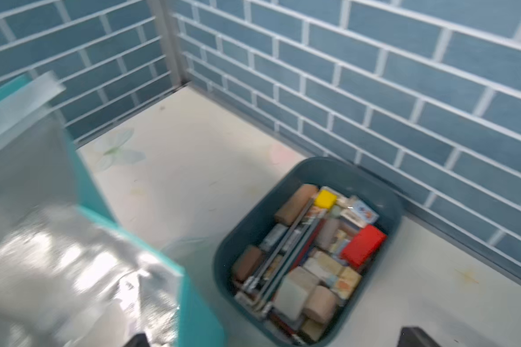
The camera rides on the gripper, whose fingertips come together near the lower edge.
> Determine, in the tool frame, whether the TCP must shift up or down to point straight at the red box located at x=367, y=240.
down
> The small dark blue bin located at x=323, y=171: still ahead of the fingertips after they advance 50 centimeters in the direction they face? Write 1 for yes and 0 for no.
0
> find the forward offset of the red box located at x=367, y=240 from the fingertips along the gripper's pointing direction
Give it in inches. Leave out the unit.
10.5
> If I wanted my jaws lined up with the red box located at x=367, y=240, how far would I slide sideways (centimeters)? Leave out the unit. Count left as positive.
-13.2
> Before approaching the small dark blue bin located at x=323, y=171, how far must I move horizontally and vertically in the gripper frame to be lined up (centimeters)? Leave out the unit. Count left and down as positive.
-8.2, 12.6
